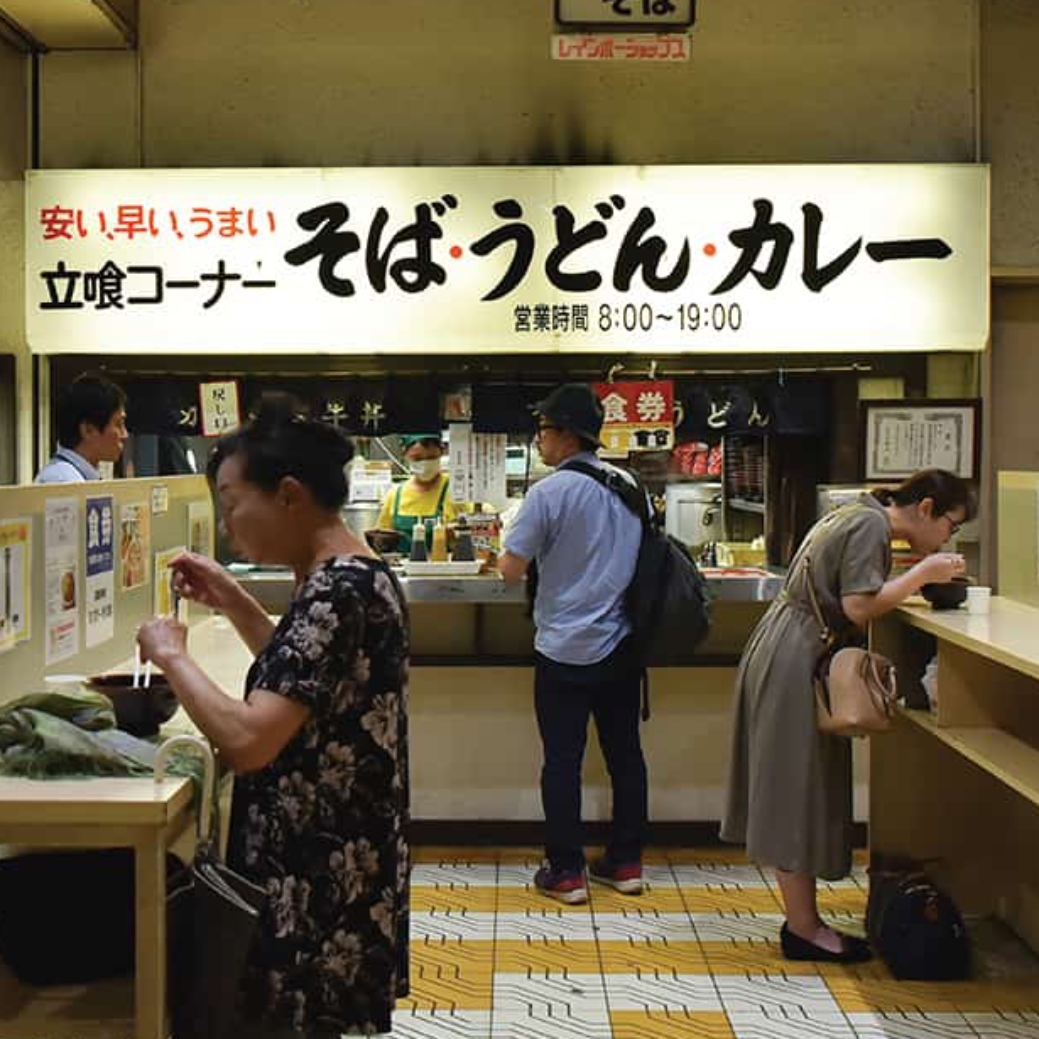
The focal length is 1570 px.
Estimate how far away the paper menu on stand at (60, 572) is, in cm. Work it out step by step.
Edge pixels: (62, 498), (62, 663)
Real span ≈ 37.1 cm
Span in pixels = 663 - 498 = 165 px
Distance from the camera = focal length · real span / span in pixels = 1570 · 37.1 / 165 = 353.0 cm
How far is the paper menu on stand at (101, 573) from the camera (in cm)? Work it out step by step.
Edge pixels: (100, 498), (99, 644)
Real span ≈ 35.5 cm
Span in pixels = √((100 - 99)² + (644 - 498)²) = 146 px
Distance from the camera = focal length · real span / span in pixels = 1570 · 35.5 / 146 = 381.7 cm
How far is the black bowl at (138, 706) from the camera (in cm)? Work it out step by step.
Edge pixels: (88, 687), (170, 687)
Real span ≈ 15.0 cm
Span in pixels = 170 - 88 = 82 px
Distance from the camera = focal length · real span / span in pixels = 1570 · 15.0 / 82 = 287.2 cm
